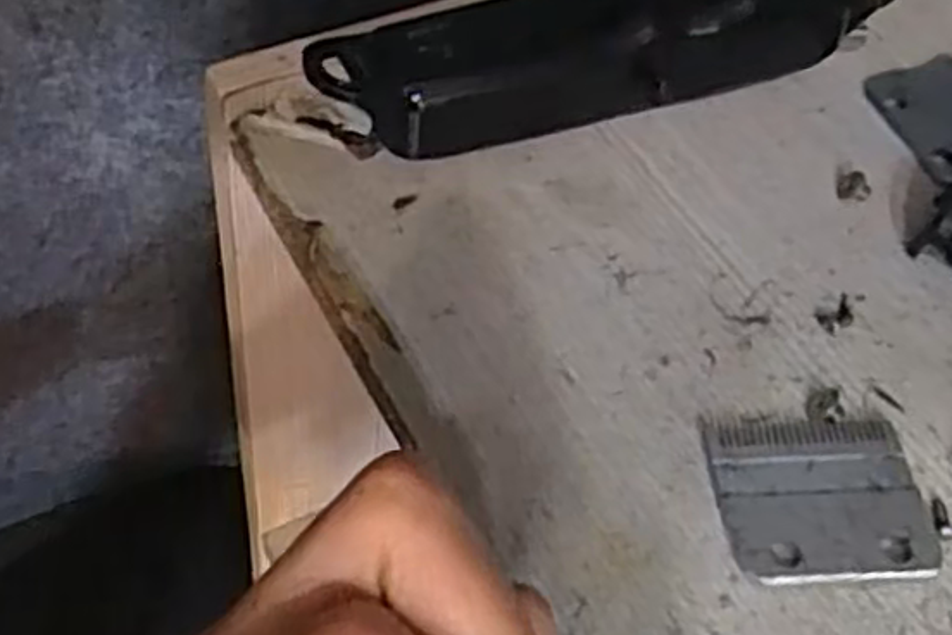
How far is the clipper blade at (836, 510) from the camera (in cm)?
25.1
